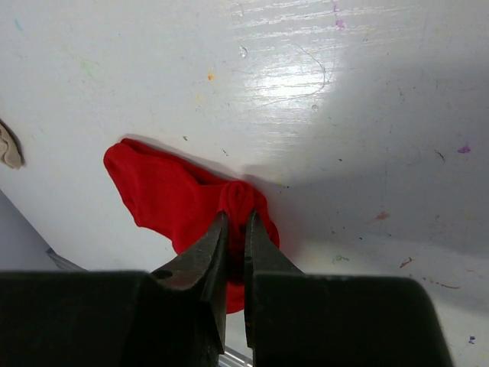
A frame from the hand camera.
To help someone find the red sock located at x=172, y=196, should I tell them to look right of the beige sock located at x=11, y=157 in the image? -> yes
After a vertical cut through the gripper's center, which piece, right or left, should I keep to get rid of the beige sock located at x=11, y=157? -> right
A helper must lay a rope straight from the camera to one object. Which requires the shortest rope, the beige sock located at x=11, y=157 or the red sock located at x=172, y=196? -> the red sock
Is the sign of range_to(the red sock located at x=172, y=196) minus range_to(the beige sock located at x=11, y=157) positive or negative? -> negative
